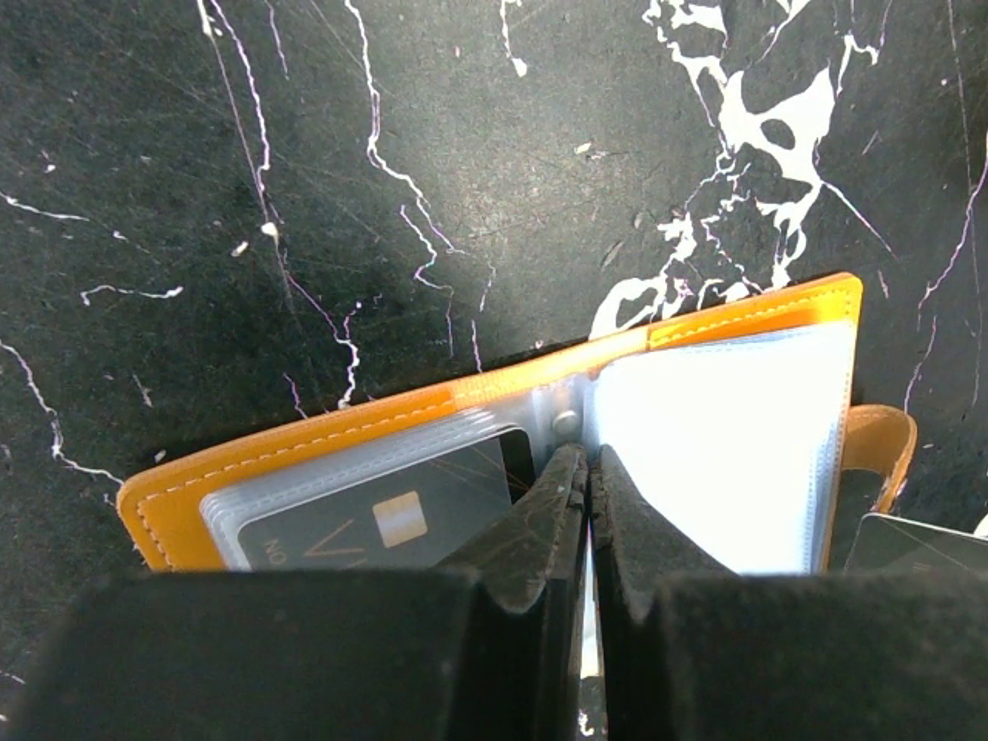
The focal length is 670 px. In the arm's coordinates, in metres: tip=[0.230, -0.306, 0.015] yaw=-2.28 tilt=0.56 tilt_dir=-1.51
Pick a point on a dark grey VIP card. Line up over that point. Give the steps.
Dark grey VIP card: pixel (392, 524)
Spot straight below the gripper: (580, 449)
Offset right in the picture ~ -0.043 m
Offset up in the picture ~ -0.005 m
Picture right, in the arm's axes = (cos(yaw), sin(yaw)) = (cos(-2.28), sin(-2.28)) = (-0.651, -0.759)
Picture up, in the arm's axes = (-sin(yaw), cos(yaw)) = (0.759, -0.651)
Move = offset right * picture right + offset up * picture up = -0.043 * (-0.651, -0.759) + (-0.005) * (0.759, -0.651) = (0.024, 0.036) m
Goal = tip + move = (0.230, -0.306) + (0.024, 0.036) = (0.254, -0.270) m
Distance to move = sqrt(0.024**2 + 0.036**2) = 0.043 m
Lined up before moving (within 0.02 m)? 0.043 >= 0.02, so no
